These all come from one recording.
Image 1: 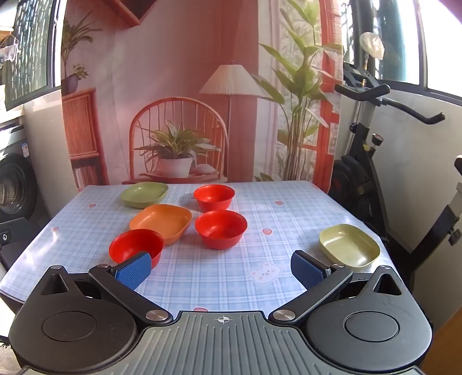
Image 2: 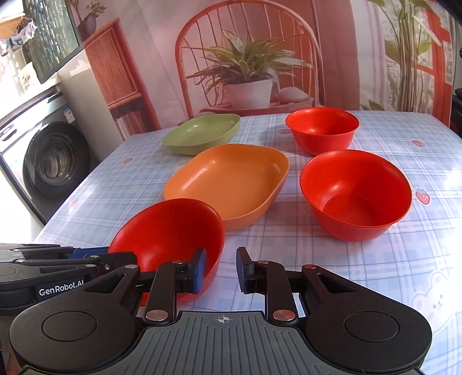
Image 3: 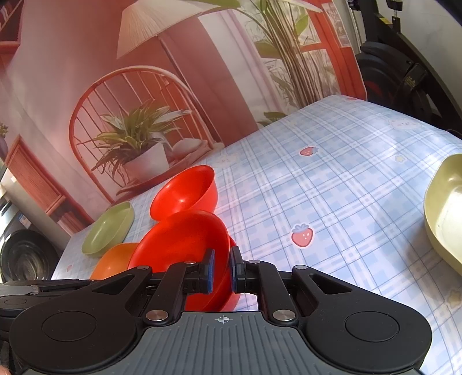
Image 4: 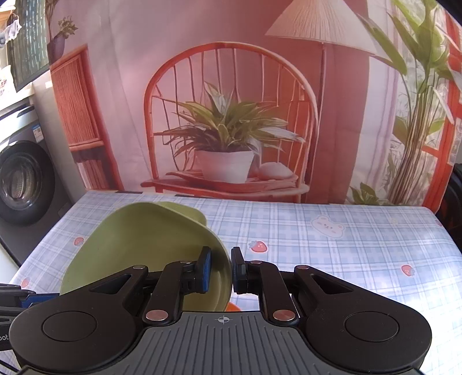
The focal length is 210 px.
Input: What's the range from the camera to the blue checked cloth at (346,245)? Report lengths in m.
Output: 0.315
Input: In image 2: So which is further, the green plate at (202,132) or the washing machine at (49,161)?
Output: washing machine
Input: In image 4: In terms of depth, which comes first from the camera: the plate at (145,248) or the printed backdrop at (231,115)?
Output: plate
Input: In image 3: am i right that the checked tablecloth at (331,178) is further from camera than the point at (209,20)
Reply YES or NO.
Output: NO
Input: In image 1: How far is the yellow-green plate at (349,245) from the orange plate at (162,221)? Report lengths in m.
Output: 0.488
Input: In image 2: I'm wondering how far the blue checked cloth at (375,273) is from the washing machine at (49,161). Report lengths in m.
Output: 1.555
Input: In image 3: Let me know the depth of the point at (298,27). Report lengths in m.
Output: 0.403
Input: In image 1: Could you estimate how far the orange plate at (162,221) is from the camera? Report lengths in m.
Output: 0.561
